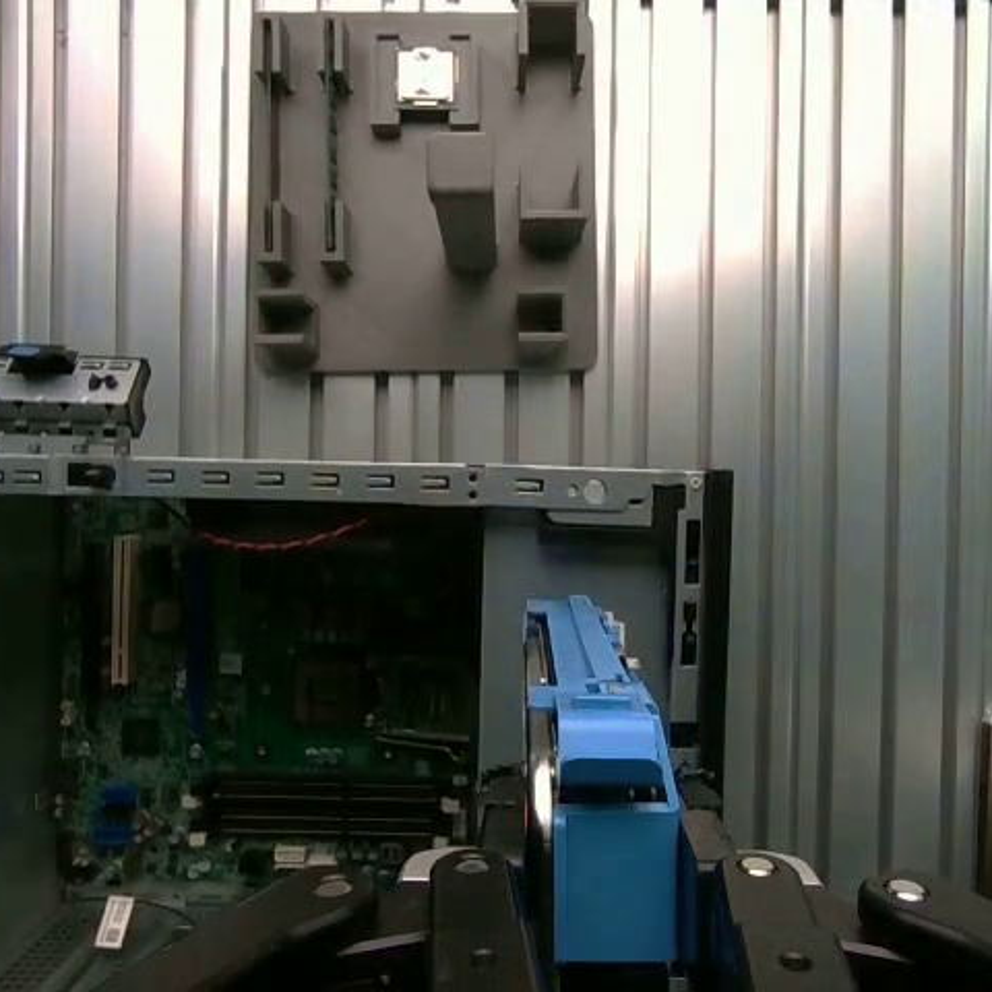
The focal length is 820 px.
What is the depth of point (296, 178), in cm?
48.8
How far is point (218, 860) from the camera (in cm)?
47.9
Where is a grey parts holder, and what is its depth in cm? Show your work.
Pixel: (422, 112)
Edges: (251, 189), (594, 185)
Span in pixels = √((594 − 251)² + (189 − 185)²) = 343 px
Physical span ≈ 20.5 cm
Distance from the camera = focal length × physical span ÷ span in pixels = 820 × 20.5 ÷ 343 = 49.0 cm
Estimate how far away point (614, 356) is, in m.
0.502
